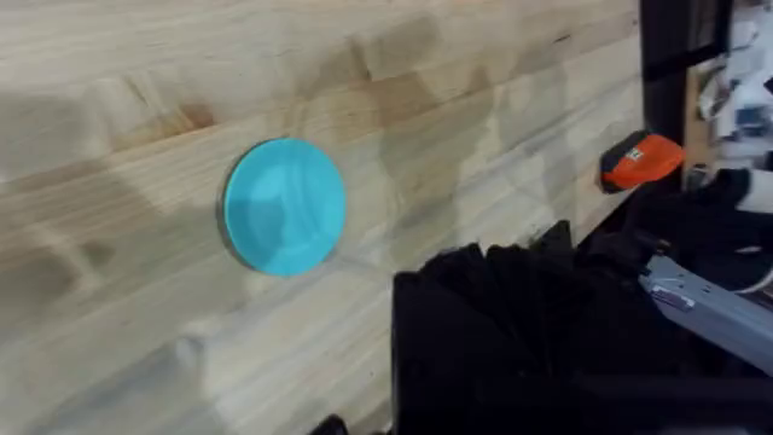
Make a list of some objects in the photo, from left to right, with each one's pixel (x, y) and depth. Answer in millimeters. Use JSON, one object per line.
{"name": "turquoise plate", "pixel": [284, 206], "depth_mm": 373}
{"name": "orange and black tool", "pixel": [644, 156], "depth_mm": 800}

